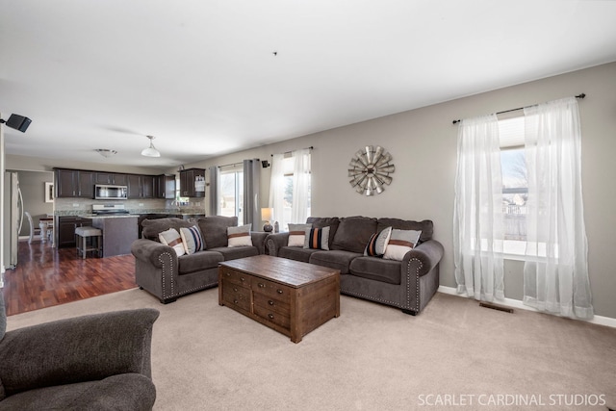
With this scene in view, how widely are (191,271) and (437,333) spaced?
9.46 feet

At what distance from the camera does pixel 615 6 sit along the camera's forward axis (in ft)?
6.00

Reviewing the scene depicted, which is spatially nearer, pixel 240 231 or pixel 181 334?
pixel 181 334

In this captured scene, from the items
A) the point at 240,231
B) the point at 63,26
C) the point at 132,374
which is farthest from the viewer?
the point at 240,231

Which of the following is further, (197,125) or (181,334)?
(197,125)

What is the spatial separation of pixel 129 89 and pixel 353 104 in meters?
2.78

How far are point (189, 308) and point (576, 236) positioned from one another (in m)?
4.20

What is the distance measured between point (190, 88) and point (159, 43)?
859 millimetres

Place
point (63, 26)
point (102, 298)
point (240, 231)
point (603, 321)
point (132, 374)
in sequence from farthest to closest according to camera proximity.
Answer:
point (240, 231) → point (102, 298) → point (603, 321) → point (63, 26) → point (132, 374)

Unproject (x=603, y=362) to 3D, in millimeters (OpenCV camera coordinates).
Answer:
(2239, 1191, 1985)

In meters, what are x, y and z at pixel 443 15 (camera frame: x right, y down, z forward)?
(0.99, -1.38, 1.91)

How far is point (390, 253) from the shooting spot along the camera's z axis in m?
3.18

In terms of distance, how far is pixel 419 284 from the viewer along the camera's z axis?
2.76m

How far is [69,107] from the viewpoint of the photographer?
357 centimetres

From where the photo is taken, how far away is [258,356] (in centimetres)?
207

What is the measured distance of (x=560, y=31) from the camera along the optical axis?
2082 mm

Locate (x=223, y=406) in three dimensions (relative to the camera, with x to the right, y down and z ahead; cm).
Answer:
(-50, 120, 157)

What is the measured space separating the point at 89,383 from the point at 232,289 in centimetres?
189

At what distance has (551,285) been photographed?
274cm

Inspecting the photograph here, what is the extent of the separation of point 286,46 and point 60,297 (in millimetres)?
4054

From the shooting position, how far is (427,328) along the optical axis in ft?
8.29

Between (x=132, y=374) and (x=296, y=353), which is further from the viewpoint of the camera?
(x=296, y=353)

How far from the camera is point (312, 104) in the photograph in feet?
11.7
